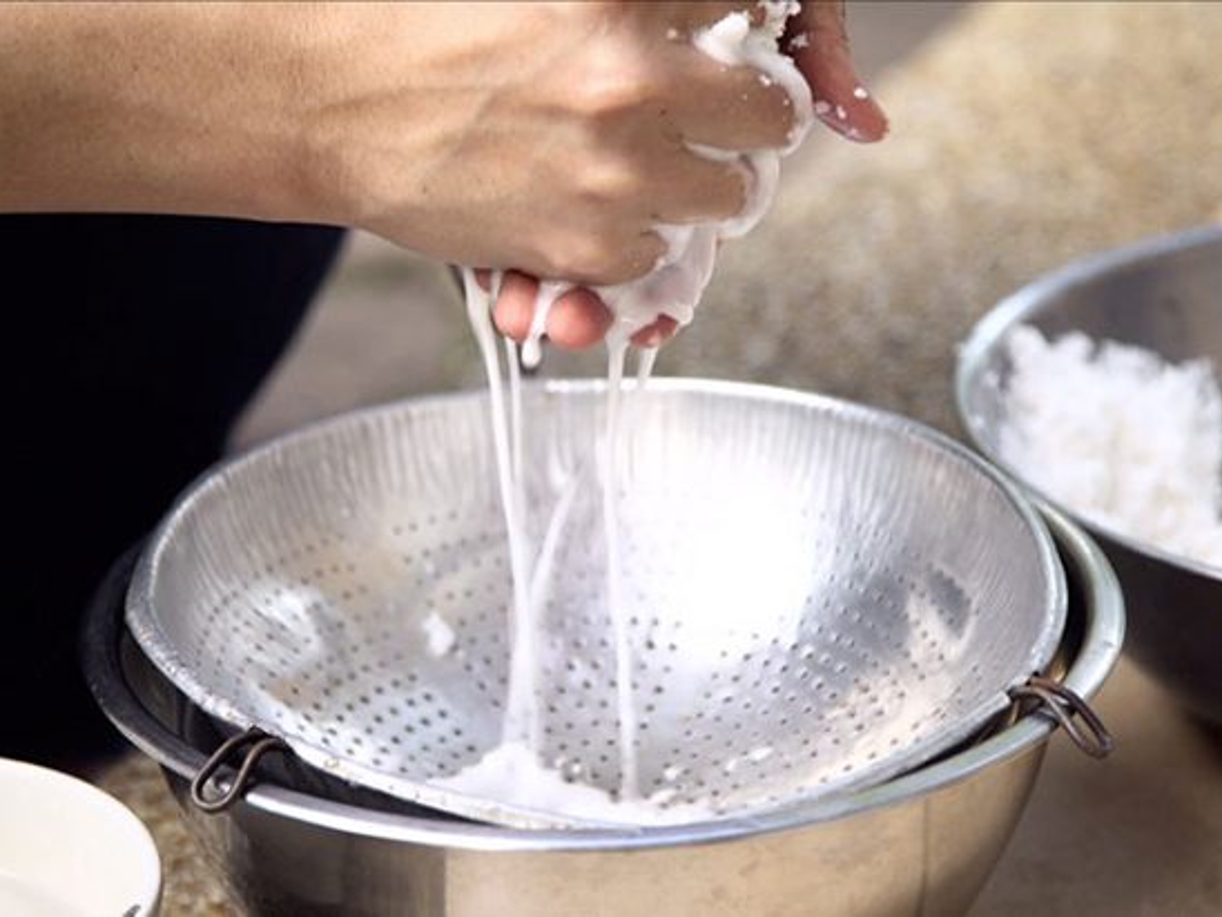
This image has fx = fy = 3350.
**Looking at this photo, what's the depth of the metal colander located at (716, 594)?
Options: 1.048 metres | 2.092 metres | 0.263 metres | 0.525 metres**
1.048 metres

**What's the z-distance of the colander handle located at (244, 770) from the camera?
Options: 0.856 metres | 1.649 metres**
0.856 metres

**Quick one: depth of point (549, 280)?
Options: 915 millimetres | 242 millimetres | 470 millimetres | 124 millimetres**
915 millimetres

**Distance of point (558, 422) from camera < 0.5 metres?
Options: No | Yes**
No

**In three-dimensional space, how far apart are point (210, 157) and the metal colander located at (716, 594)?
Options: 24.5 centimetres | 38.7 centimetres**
24.5 centimetres

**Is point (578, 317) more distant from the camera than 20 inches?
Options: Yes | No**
Yes

